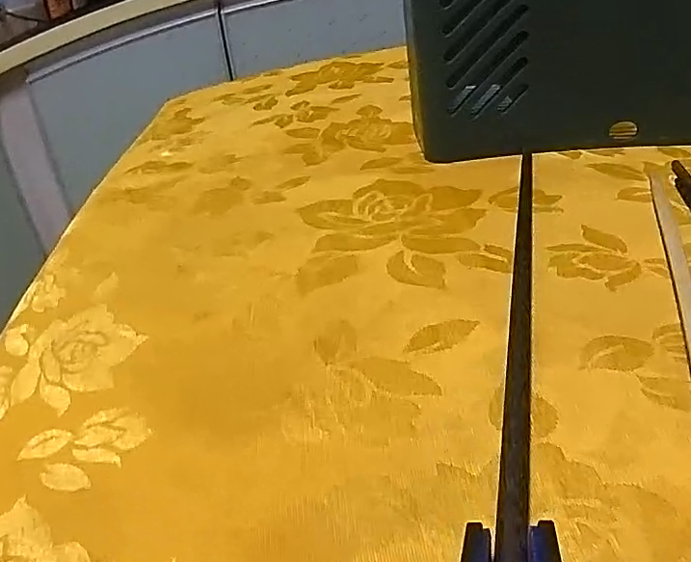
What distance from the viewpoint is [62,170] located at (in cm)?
101.0

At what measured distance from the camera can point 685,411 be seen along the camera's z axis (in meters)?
0.139

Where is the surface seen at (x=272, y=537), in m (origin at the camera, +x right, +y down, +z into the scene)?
(-0.020, 0.061, 0.135)

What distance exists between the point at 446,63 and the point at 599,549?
226 millimetres

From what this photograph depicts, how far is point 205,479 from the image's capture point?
0.155 meters

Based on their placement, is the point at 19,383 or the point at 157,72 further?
the point at 157,72

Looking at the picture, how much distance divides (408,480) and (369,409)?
0.028 m

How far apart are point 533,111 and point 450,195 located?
0.068 meters

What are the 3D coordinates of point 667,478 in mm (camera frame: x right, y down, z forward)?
(77, 47, 123)

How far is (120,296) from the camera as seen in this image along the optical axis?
0.822 ft

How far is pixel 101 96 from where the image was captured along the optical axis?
3.106 ft

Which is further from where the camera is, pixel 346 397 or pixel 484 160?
pixel 484 160

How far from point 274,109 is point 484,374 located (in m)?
0.326

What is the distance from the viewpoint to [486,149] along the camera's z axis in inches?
11.58

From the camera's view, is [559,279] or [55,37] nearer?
[559,279]

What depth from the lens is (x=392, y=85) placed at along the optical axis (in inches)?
17.19

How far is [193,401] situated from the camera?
183 millimetres

